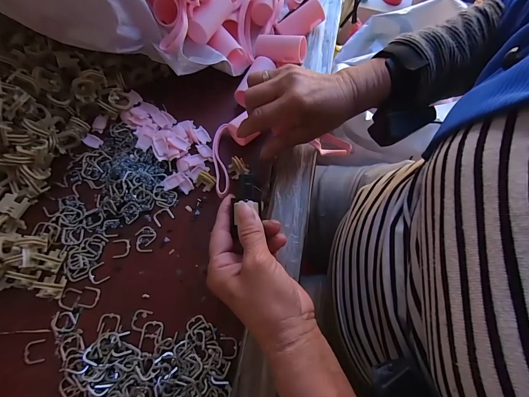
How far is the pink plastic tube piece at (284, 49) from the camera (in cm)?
37.0
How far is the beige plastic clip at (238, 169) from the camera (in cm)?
32.7
